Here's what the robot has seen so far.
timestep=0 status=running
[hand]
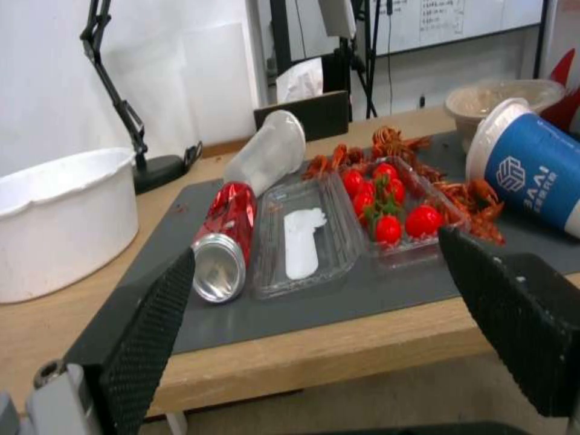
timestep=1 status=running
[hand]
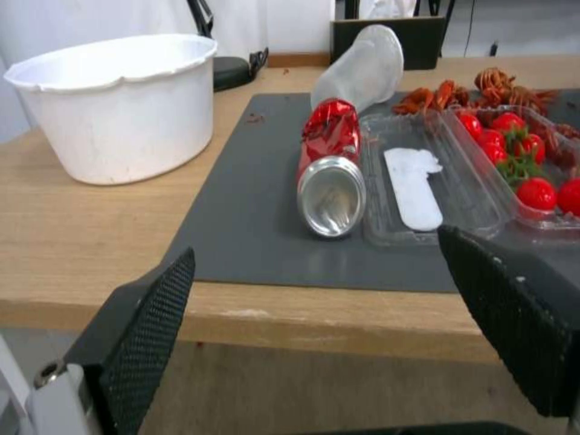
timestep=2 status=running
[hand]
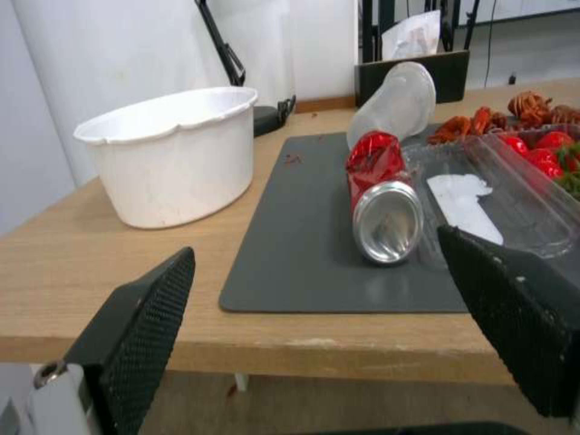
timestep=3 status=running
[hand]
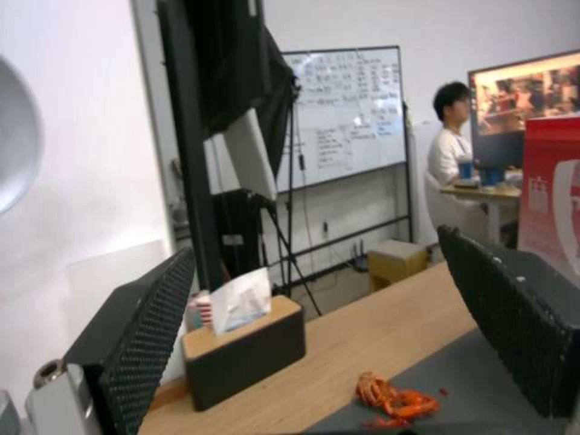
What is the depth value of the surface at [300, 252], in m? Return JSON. {"estimate_m": 2.990}
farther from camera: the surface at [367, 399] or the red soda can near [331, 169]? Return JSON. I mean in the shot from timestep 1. {"estimate": "surface at [367, 399]"}
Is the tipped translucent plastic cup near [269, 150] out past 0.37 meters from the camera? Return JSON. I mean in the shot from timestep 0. {"estimate": true}
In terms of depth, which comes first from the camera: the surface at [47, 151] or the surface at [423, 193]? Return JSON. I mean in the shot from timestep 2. {"estimate": "surface at [423, 193]"}
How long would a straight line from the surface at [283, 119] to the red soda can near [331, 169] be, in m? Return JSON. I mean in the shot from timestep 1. {"estimate_m": 0.255}
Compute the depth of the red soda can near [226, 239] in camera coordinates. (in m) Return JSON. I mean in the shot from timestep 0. {"estimate_m": 0.268}
